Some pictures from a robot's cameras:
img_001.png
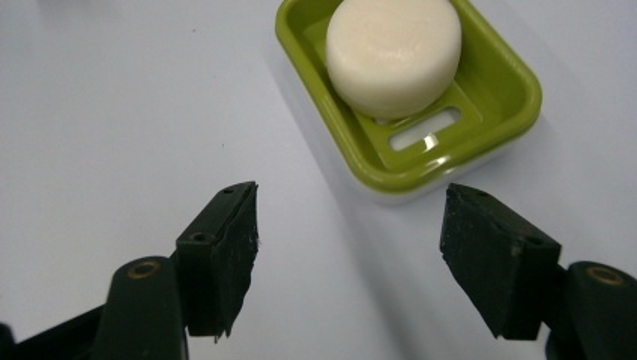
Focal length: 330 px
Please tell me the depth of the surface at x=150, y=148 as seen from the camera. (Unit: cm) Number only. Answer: 21
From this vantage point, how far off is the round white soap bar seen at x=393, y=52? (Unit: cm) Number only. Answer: 14
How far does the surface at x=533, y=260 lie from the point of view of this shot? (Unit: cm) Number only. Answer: 7
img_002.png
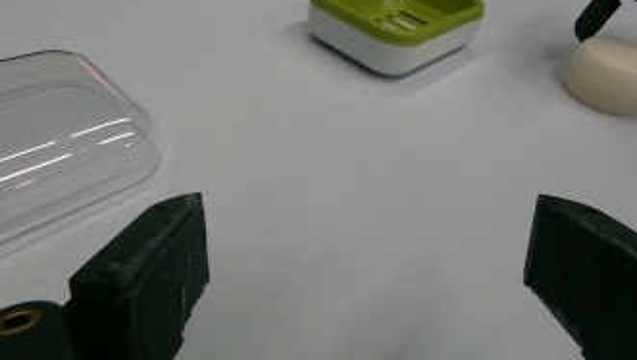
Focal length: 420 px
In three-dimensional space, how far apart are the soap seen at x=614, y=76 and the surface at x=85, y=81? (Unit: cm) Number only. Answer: 35
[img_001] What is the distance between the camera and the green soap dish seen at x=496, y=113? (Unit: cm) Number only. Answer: 16
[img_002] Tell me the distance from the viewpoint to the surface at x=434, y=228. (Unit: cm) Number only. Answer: 21
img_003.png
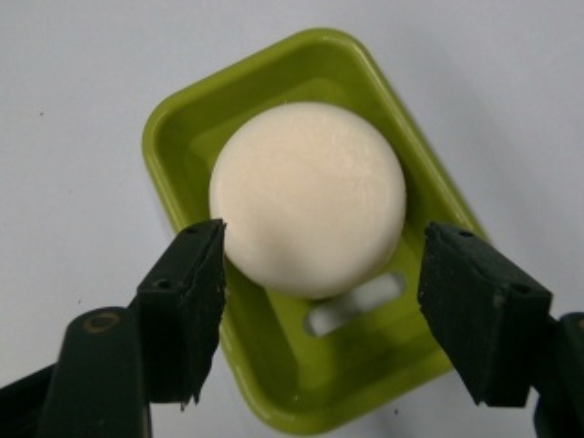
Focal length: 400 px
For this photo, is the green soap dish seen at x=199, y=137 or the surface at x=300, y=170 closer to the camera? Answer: surface at x=300, y=170
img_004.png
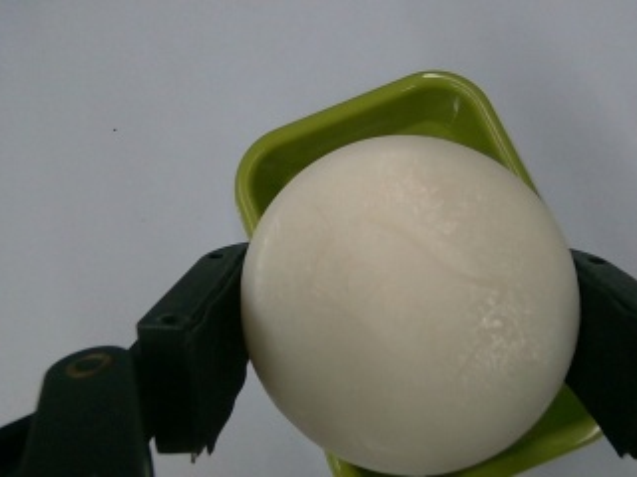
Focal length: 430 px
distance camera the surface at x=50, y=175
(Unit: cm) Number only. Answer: 20
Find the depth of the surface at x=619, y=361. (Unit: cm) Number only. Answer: 7
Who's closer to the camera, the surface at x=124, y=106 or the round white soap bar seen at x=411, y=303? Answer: round white soap bar seen at x=411, y=303
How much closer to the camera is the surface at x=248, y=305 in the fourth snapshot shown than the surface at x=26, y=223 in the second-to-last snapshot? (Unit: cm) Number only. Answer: 10
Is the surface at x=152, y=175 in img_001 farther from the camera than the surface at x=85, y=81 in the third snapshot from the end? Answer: No.
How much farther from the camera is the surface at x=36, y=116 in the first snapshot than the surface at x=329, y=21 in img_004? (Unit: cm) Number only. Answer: 3
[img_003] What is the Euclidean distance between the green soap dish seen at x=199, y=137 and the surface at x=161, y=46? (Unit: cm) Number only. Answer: 7
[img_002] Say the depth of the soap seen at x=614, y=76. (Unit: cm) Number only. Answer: 30
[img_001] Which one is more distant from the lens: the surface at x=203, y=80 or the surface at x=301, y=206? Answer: surface at x=203, y=80
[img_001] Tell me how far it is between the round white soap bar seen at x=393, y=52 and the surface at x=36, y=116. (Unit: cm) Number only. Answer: 25
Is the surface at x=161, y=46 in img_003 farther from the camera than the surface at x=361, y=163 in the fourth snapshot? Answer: Yes.
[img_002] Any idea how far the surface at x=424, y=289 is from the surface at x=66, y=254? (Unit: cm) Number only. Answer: 15
